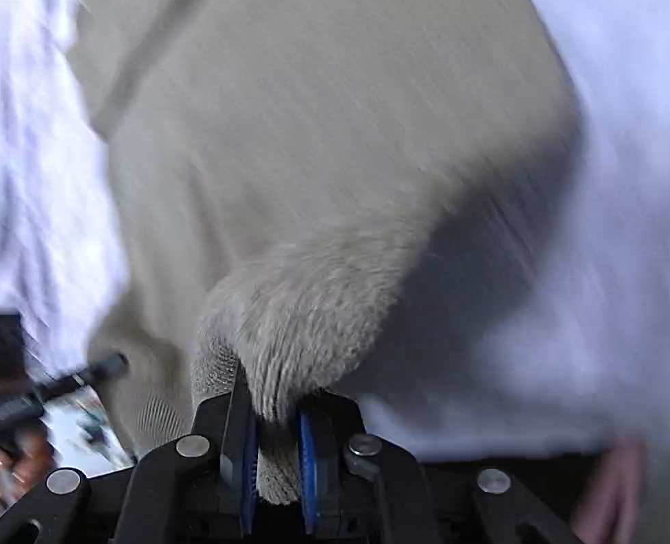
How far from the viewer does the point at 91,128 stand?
39.6cm

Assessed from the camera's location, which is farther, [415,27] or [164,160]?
[164,160]

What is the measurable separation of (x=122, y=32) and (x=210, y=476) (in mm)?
361

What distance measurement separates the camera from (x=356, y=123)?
6.34 inches

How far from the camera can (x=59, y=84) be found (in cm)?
46.7

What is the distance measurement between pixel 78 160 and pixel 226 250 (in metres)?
0.372

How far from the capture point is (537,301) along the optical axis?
0.434 feet

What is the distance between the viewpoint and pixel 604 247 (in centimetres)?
11.3

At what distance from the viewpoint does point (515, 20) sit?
11.0cm

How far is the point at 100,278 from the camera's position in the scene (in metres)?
0.459

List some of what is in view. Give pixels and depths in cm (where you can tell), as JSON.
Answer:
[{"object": "sweater", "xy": [319, 119], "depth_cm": 17.3}, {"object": "blanket", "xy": [662, 99]}]

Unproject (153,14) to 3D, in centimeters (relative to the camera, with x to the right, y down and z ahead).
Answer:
(-12.8, -19.0, 24.7)

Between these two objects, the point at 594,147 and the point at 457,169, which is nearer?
the point at 594,147

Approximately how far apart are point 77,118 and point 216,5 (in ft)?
1.138

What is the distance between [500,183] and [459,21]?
58mm

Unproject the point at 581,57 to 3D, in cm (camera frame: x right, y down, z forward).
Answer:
(7.8, -6.3, 10.0)

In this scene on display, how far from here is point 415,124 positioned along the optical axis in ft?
0.472

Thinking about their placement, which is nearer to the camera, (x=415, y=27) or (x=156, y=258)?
(x=415, y=27)
